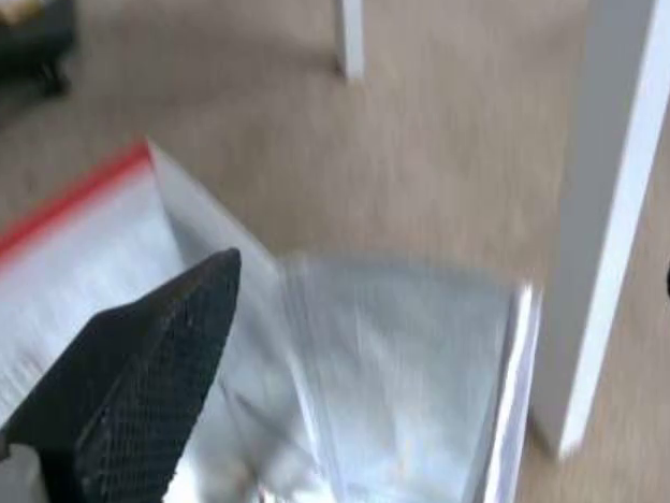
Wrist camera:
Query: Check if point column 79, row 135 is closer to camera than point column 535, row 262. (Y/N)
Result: N
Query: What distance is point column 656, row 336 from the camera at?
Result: 0.512 metres
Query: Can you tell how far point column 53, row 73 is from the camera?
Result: 0.869 metres
